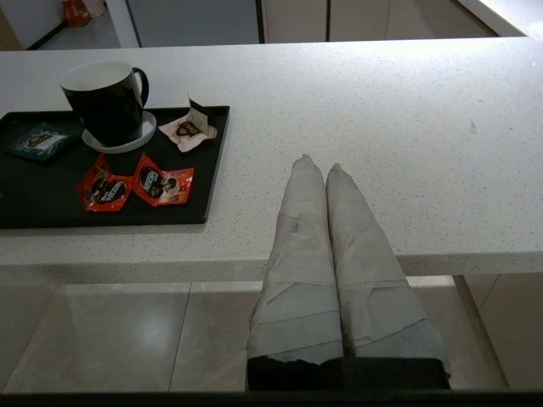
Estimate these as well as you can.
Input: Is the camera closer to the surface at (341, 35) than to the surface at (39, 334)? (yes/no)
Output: No
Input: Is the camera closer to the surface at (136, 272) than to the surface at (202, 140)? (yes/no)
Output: Yes
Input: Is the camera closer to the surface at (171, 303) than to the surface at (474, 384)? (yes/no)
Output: No
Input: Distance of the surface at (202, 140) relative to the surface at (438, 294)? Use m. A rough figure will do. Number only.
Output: 1.1
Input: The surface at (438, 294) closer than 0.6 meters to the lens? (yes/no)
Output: No
